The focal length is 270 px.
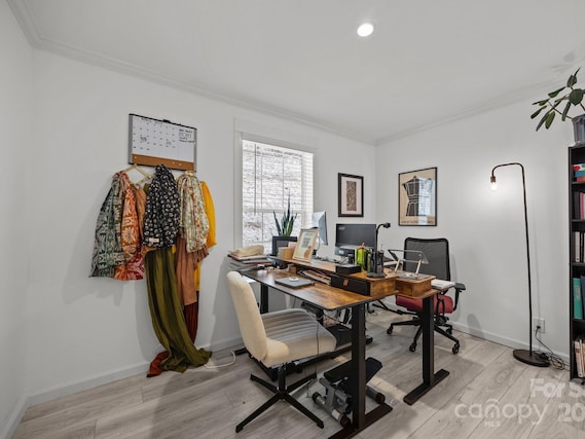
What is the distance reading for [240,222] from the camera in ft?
9.38

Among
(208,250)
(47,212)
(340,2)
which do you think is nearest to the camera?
(340,2)

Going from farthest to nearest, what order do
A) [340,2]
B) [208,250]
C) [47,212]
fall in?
[208,250], [47,212], [340,2]

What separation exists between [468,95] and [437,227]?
5.03 feet

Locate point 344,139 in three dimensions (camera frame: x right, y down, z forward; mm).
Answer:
(763, -1152, 3791)

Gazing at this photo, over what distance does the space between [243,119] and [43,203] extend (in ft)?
5.87

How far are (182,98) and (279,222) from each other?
1601mm

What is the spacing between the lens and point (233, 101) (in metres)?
2.81

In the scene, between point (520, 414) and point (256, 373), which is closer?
point (520, 414)

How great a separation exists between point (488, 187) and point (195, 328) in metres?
3.33

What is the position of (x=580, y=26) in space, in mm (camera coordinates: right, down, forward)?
(1906, -1279, 1657)

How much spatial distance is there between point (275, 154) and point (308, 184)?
59 centimetres

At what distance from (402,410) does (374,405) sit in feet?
0.59

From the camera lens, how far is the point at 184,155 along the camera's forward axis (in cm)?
254

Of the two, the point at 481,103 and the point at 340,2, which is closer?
the point at 340,2

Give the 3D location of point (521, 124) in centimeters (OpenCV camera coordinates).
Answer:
(230, -95, 254)

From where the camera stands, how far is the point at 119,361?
2.25 meters

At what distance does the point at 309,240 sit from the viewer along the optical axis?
90.7 inches

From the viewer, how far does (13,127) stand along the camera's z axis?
1716 millimetres

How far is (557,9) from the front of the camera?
1537 millimetres

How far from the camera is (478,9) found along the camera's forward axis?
5.09ft

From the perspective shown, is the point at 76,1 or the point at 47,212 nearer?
the point at 76,1

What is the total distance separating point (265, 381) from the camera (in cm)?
200
